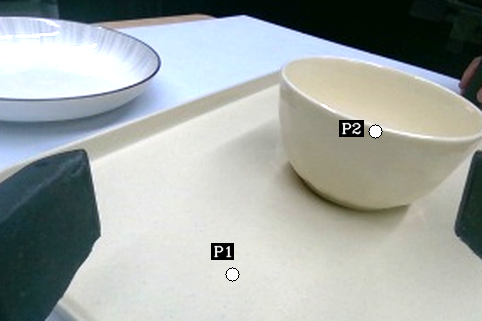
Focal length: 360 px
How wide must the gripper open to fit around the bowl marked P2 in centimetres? 10 cm
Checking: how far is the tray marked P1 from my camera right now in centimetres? 16 cm
